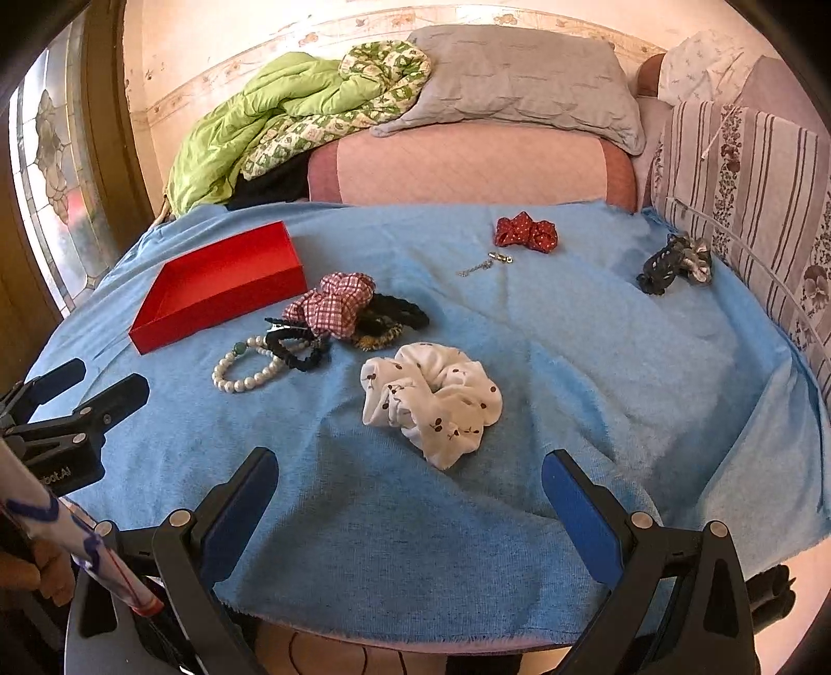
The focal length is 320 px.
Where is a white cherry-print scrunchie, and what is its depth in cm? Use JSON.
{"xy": [431, 399], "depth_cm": 15.4}
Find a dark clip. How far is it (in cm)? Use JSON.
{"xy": [672, 262], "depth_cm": 30.7}
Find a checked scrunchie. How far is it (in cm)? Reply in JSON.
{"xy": [333, 304], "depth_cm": 24.3}
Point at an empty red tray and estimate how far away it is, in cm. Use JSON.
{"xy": [171, 333], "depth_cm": 29.7}
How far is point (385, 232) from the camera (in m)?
0.476
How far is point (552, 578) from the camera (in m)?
0.121
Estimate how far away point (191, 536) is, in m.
0.057
